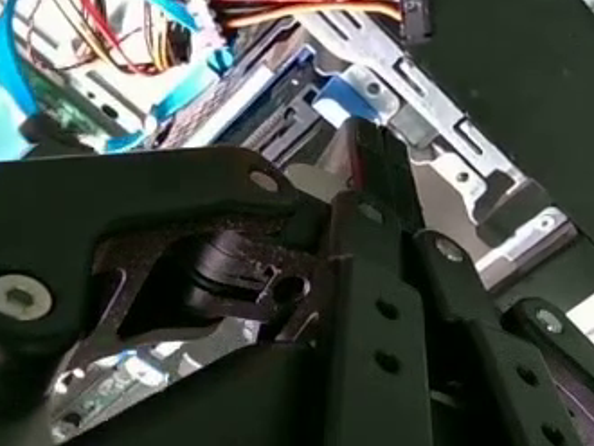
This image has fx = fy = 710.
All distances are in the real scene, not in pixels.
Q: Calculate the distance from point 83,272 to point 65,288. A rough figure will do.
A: about 4 mm
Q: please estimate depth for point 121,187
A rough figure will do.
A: about 96 mm
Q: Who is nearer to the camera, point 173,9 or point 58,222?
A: point 58,222
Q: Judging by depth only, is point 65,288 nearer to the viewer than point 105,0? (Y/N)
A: Y
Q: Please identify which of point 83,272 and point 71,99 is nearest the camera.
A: point 83,272
